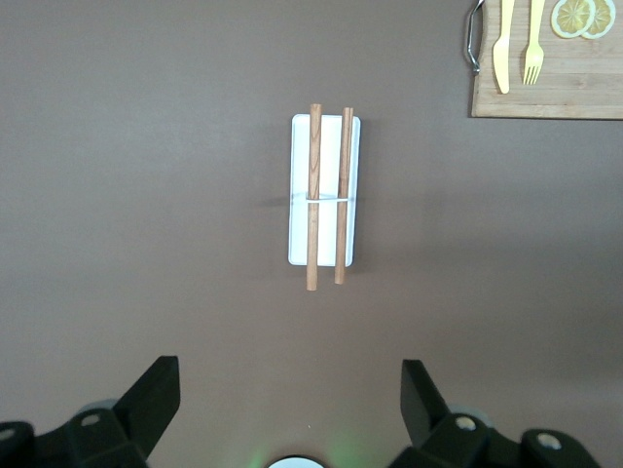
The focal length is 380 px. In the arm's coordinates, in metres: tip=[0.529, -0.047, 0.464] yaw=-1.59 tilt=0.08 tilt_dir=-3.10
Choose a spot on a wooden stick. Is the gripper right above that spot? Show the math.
Wooden stick: pixel (347, 114)
Where the gripper would land: (305, 242)
Error right in the picture ≈ 0.057 m
Error up in the picture ≈ 0.164 m
Picture right, in the arm's axes = (cos(yaw), sin(yaw)) = (cos(-1.59), sin(-1.59)) = (-0.019, -1.000)
Picture up, in the arm's axes = (-sin(yaw), cos(yaw)) = (1.000, -0.019)
Move = error right × picture right + error up × picture up = 0.057 × (-0.019, -1.000) + 0.164 × (1.000, -0.019) = (0.163, -0.060) m
Target = tip + move = (0.529, -0.047) + (0.163, -0.060) = (0.692, -0.107) m
Distance to move = √(0.163² + (-0.060)²) = 0.174 m
Lined up (within 0.02 m)? 0.174 ≥ 0.02, so no
